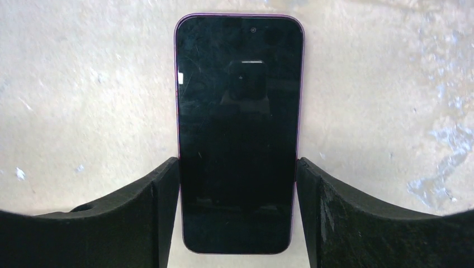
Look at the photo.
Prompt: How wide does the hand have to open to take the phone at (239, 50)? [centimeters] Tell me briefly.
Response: The estimated width of the phone at (239, 50) is 7.0 cm.

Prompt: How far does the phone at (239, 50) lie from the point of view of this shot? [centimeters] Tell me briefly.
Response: Measured from the camera, the phone at (239, 50) is 13.2 cm away.

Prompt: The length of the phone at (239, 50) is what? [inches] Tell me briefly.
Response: Judging from the image, the phone at (239, 50) is about 5.7 in long.

